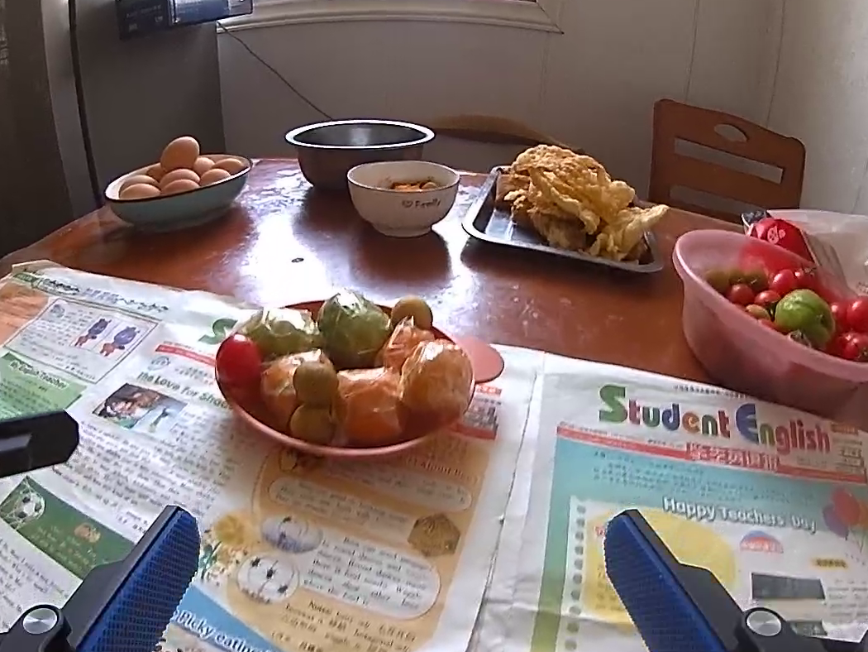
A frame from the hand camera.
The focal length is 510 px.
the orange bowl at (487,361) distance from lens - 300 mm
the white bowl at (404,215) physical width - 101 mm
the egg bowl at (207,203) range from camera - 512 mm
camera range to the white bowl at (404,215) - 470 mm
